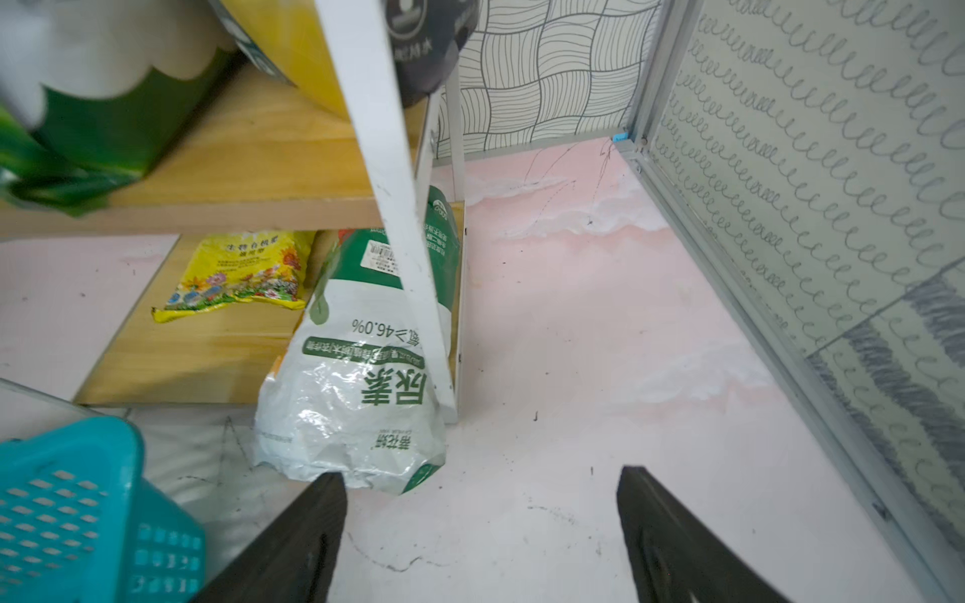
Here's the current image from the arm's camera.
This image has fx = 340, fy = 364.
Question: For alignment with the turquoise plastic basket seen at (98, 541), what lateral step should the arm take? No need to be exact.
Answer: left 0.17m

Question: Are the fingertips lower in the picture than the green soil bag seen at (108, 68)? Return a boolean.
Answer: true

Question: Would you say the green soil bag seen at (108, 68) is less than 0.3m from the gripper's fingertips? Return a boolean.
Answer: true

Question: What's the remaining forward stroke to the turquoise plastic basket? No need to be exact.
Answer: about 0.02m

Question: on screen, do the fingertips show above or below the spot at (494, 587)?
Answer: above

